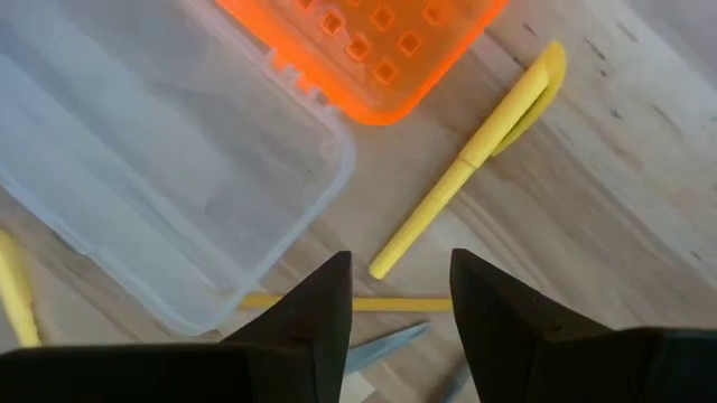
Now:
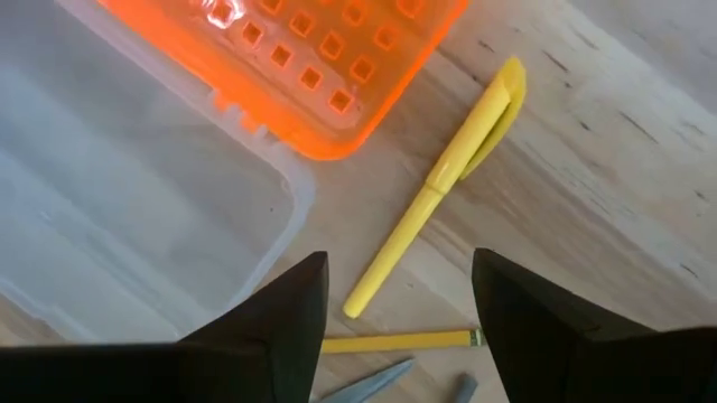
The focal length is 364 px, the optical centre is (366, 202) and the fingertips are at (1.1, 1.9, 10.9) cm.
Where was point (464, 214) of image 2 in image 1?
[492, 190]
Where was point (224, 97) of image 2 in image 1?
[281, 57]
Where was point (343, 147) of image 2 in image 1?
[387, 115]
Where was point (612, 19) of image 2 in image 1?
[654, 13]
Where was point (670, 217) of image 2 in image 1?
[686, 207]
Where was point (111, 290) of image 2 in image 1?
[149, 236]
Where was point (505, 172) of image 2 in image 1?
[535, 153]
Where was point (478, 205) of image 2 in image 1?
[507, 182]
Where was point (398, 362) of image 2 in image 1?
[414, 324]
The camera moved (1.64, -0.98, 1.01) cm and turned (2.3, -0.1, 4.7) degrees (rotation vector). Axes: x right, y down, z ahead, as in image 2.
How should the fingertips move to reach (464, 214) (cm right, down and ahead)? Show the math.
Match in image 1: (492, 190)
Lens distortion: small
Without the rotation = (492, 190) rotated by (-2.3, 0.1, -4.7) degrees = (492, 194)
Parallax in x = 492 - 464 = 28 px
Pixels from centre = 492 - 366 = 126 px
Depth = (focal length · move right - pixels from centre · move ahead) / parallax = (364 · 1.64 - 126 · 1.01) / 28 = (596.96 - 127.26) / 28 = 469.7 / 28 = 16.8 cm
Right of the camera = (x - centre x) · depth / focal length = (464 - 366) · 16.8 / 364 = 4.5 cm
Down from the camera = (y - centre y) · depth / focal length = (214 - 202) · 16.8 / 364 = 0.6 cm
Offset = (right, down, depth) - fingertips = (4.5, 0.6, 16.8) - (1.1, 1.9, 10.9) = (3.4, -1.3, 5.9) cm
Between the fingers? no
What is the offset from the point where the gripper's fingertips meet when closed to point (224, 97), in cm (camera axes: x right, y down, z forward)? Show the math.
Match in image 1: (281, 57)
Lens distortion: small
Without the rotation = (281, 57) rotated by (-2.3, 0.1, -4.7) degrees = (272, 81)
Parallax in x = 272 - 224 = 48 px
Pixels from centre = 272 - 366 = -94 px
Depth = (focal length · move right - pixels from centre · move ahead) / parallax = (364 · 1.64 - (-94) · 1.01) / 48 = (596.96 - (-94.94)) / 48 = 691.9 / 48 = 14.4 cm
Right of the camera = (x - centre x) · depth / focal length = (224 - 366) · 14.4 / 364 = -5.6 cm
Down from the camera = (y - centre y) · depth / focal length = (97 - 202) · 14.4 / 364 = -4.2 cm
Offset = (right, down, depth) - fingertips = (-5.6, -4.2, 14.4) - (1.1, 1.9, 10.9) = (-6.7, -6.1, 3.5) cm
Between the fingers? no
